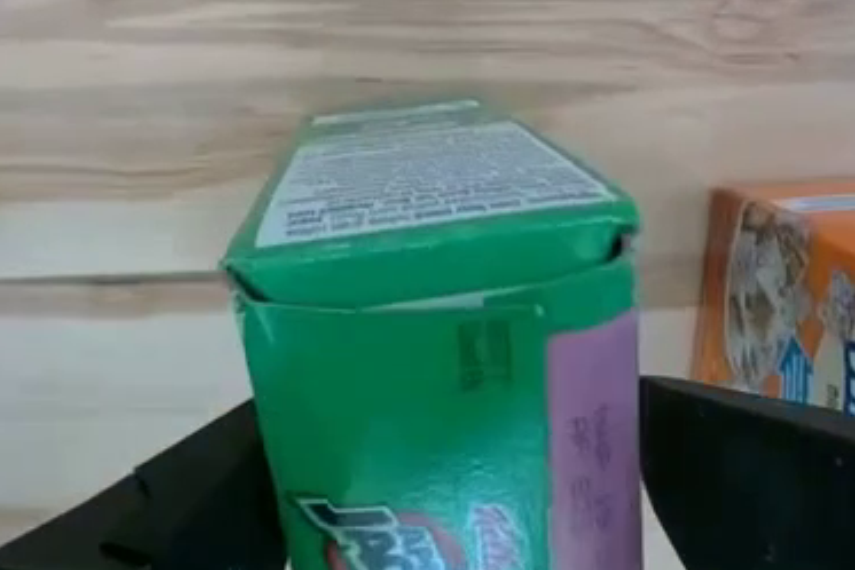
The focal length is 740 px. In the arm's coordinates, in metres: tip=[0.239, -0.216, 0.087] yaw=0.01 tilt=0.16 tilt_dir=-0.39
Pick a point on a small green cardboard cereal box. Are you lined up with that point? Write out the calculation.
Small green cardboard cereal box: pixel (438, 394)
Going straight down, the gripper lands at: (467, 415)
Gap right in the picture ≈ -0.011 m
Gap up in the picture ≈ 0.023 m
Picture right, in the arm's axes = (cos(yaw), sin(yaw)) = (cos(0.01), sin(0.01)) = (1.000, 0.010)
Picture up, in the arm's axes = (-sin(yaw), cos(yaw)) = (-0.010, 1.000)
Move = gap right · picture right + gap up · picture up = -0.011 · (1.000, 0.010) + 0.023 · (-0.010, 1.000) = (-0.011, 0.023) m
Goal = tip + move = (0.239, -0.216) + (-0.011, 0.023) = (0.228, -0.193) m
Length of the move = √((-0.011)² + 0.023²) = 0.025 m
Lined up (within 0.02 m)? 0.025 ≥ 0.02, so no
